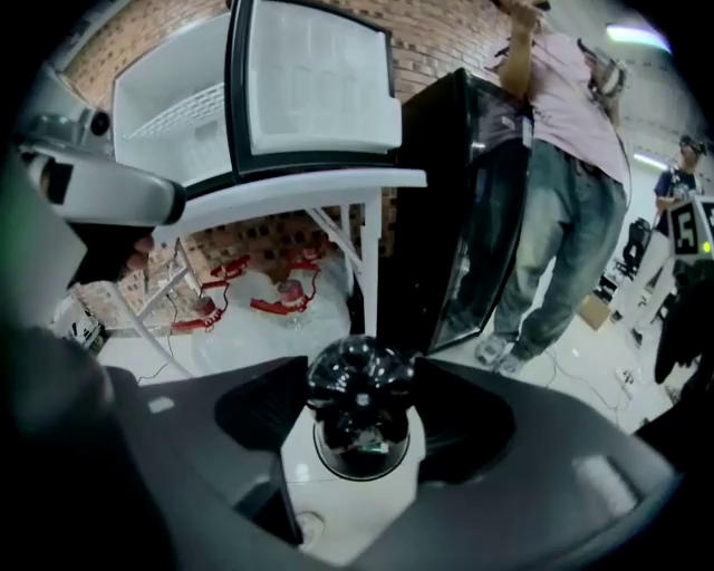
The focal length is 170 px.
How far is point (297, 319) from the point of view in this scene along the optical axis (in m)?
0.38

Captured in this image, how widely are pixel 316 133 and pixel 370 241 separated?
230mm

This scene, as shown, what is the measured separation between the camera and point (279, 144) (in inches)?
8.90

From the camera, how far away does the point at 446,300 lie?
535 mm

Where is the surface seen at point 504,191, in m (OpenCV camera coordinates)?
(0.459, -0.284, 0.398)

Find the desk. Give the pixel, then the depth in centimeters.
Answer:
(312,184), 13.3 centimeters

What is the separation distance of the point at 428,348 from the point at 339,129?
0.80 m

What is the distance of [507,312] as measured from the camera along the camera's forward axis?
1.922 ft

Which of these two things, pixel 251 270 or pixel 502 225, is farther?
pixel 251 270

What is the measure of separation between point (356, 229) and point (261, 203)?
611 mm

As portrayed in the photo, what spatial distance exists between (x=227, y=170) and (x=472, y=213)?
581mm

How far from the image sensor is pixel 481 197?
0.38 meters

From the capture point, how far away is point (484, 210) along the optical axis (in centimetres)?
40.7

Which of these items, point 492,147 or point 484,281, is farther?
point 484,281

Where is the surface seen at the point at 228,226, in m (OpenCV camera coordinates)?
(-0.611, -0.249, 0.645)

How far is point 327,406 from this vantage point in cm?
9.1

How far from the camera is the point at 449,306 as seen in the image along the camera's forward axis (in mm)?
565

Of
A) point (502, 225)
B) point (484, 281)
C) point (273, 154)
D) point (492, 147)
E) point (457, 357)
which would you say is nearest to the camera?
point (273, 154)
